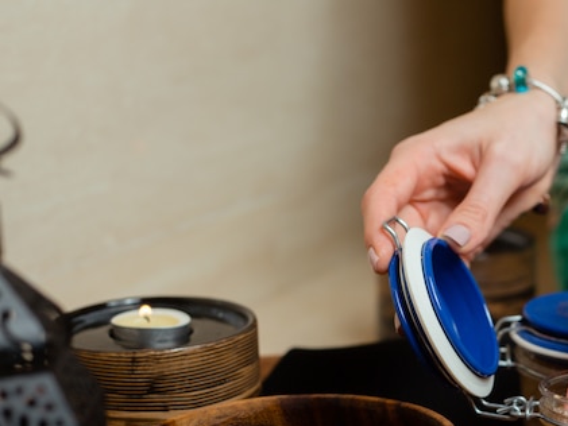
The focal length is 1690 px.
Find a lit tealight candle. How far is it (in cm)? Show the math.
Position in the image: (151, 328)
Opposite edges: (111, 329), (189, 328)
Size in pixels = sqrt((189 - 111)^2 + (329 - 328)^2) = 78 px
Actual size ≈ 3.9 cm
Depth = focal length * actual size / size in pixels = 1690 * 3.9 / 78 = 84.5 cm
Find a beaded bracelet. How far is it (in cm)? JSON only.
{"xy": [526, 84], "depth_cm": 104.0}
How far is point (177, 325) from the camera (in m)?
0.844
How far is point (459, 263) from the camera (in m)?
0.902
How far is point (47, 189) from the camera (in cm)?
117.7
